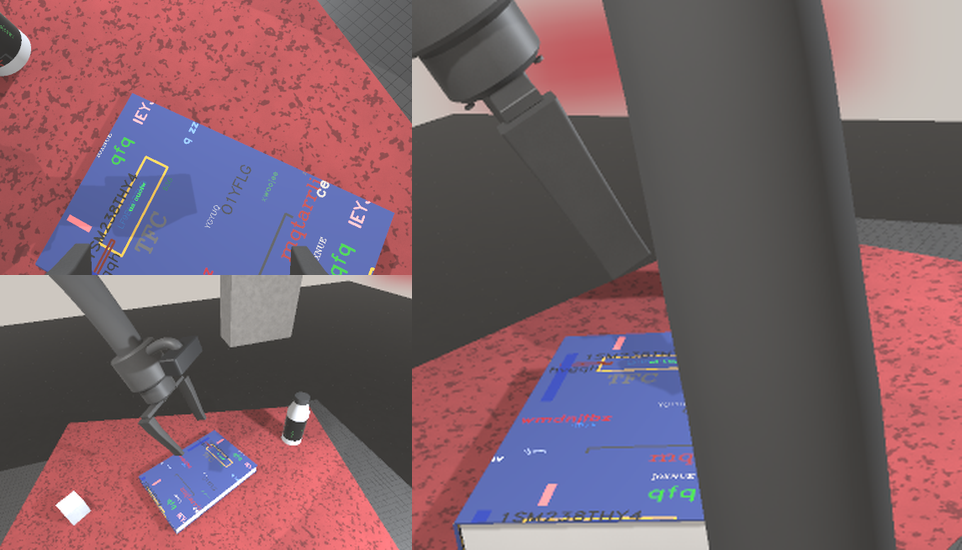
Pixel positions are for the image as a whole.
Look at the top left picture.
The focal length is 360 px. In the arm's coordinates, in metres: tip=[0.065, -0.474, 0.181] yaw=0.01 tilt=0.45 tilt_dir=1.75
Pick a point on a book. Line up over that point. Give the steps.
Book: at (207, 225)
Going straight down, the gripper lands at: (208, 251)
Gap right in the picture ≈ 0.000 m
Gap up in the picture ≈ 0.017 m
Picture right, in the arm's axes = (cos(yaw), sin(yaw)) = (cos(0.01), sin(0.01)) = (1.000, 0.010)
Picture up, in the arm's axes = (-sin(yaw), cos(yaw)) = (-0.010, 1.000)
Move = gap right · picture right + gap up · picture up = 0.000 · (1.000, 0.010) + 0.017 · (-0.010, 1.000) = (0.000, 0.017) m
New position = tip + move = (0.065, -0.474) + (0.000, 0.017) = (0.065, -0.457) m
Length of the move = √(0.000² + 0.017²) = 0.017 m
Lined up before the move (within 0.02 m)? 0.017 < 0.02, so yes
